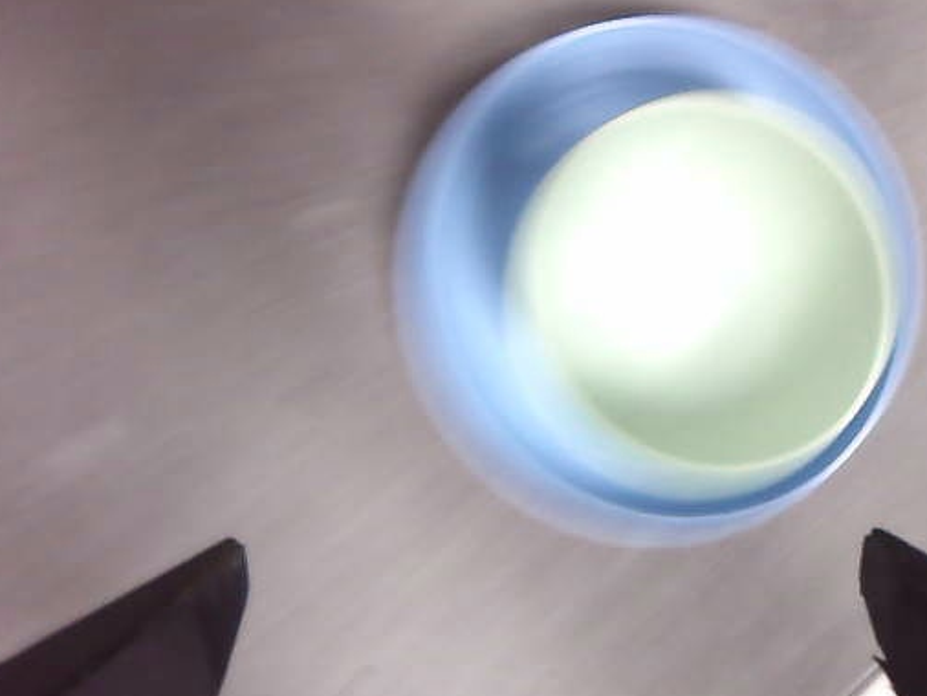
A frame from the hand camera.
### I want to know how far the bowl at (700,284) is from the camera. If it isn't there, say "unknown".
0.351 m

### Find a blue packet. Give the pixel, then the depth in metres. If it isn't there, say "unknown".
unknown

